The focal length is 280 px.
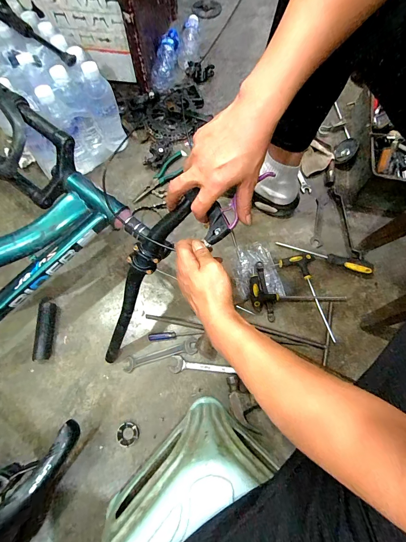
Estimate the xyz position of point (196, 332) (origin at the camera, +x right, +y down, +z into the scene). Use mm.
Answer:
(-15, 133, 618)

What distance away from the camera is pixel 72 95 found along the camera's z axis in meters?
0.615

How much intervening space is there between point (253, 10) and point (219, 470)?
137.7 centimetres

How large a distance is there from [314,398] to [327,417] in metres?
0.019

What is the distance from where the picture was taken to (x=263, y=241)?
2.301 feet

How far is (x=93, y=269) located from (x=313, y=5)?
23.67 inches

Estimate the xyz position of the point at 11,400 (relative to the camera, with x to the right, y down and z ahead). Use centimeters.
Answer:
(-38.3, 25.9, 57.1)

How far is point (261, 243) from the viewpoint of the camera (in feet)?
2.284

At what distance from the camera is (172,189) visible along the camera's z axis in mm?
380

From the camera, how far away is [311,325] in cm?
62.4

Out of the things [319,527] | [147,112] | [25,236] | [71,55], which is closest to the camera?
[319,527]

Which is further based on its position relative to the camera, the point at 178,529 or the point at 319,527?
the point at 178,529

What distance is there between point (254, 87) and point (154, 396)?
553 mm

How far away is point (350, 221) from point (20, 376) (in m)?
0.837

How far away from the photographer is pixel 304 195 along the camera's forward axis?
75.0cm

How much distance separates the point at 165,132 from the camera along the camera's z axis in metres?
0.815

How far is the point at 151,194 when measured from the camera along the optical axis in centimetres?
74.3

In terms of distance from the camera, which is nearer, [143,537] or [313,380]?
[313,380]

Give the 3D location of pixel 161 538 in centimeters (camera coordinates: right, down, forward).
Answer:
(-4.8, 30.4, 32.4)

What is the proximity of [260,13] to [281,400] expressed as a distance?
1.297m

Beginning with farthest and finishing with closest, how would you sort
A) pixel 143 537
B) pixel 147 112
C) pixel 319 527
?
1. pixel 147 112
2. pixel 143 537
3. pixel 319 527

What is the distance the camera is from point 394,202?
0.689 metres
